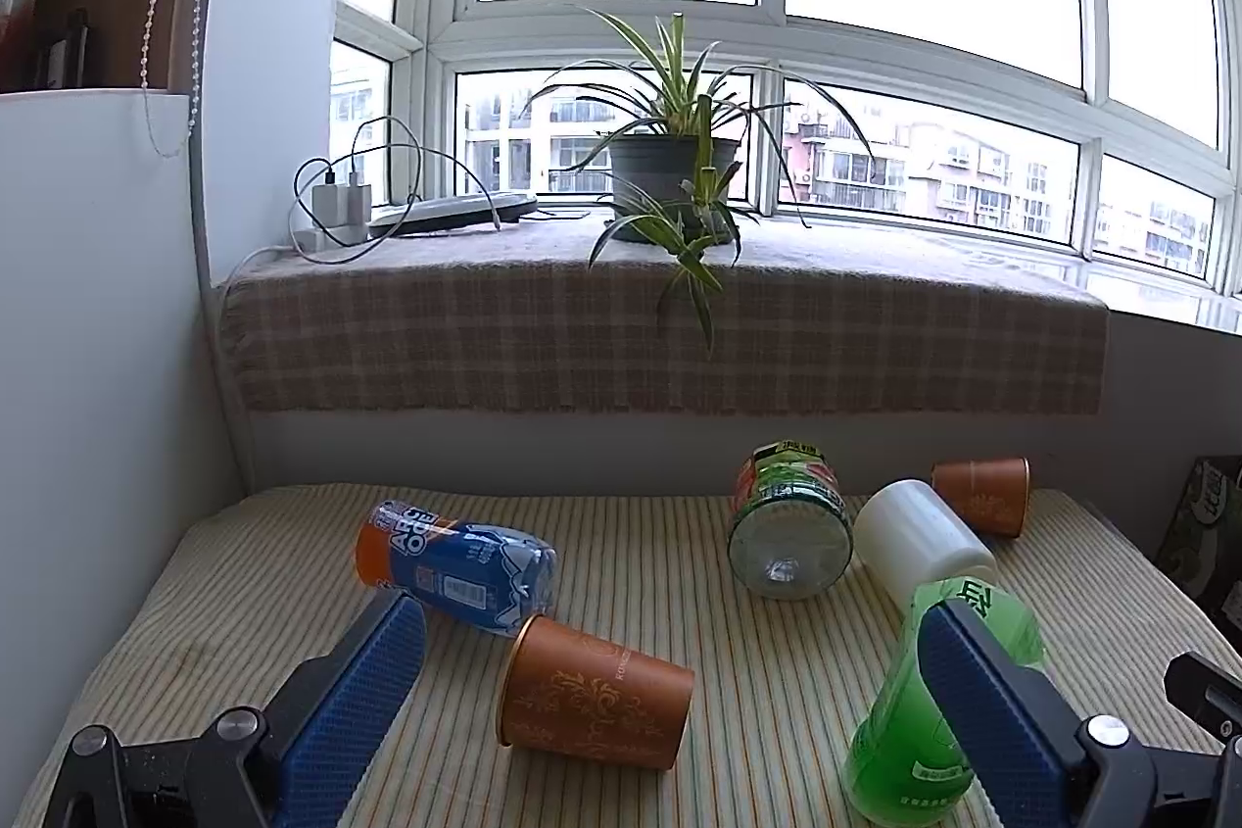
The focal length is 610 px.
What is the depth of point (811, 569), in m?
0.383
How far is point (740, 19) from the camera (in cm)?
102.3
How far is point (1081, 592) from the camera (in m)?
0.390
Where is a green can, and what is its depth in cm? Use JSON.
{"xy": [791, 542], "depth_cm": 37.8}
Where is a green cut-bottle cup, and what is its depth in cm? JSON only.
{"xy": [906, 771], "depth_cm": 21.4}
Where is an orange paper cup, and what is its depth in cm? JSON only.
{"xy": [591, 697], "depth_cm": 24.9}
